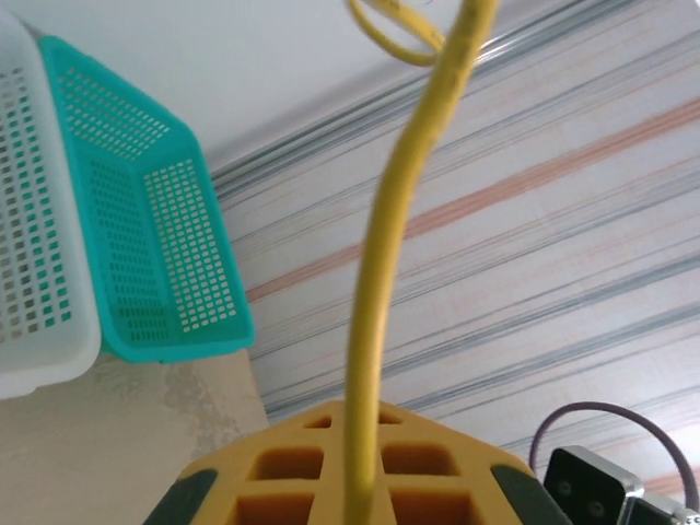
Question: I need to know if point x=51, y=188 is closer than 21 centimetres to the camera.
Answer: No.

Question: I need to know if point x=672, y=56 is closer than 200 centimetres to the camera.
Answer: Yes.

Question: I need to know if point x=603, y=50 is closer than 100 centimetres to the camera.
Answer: Yes.

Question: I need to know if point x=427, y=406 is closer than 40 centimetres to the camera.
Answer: No.

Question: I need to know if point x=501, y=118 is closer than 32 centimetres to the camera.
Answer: No.

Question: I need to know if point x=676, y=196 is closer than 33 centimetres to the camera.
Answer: No.

